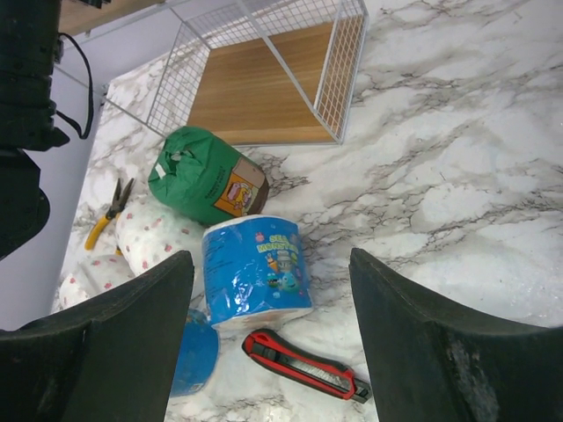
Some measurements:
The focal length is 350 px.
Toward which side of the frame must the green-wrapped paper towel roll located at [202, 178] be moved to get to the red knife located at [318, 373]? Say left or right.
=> Right
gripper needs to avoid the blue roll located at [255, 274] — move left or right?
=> Right
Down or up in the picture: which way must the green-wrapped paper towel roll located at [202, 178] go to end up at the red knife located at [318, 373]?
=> Down
